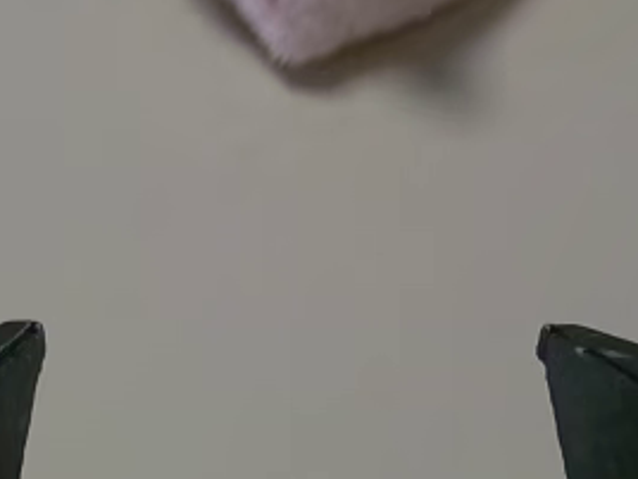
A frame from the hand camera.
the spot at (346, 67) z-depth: 26.6 cm.
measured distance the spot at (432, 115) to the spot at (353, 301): 7.0 cm.
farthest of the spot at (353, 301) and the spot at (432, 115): The spot at (432, 115).
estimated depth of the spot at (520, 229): 22.6 cm.
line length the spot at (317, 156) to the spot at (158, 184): 4.1 cm.
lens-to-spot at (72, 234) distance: 21.2 cm.
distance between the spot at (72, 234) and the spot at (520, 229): 10.4 cm.
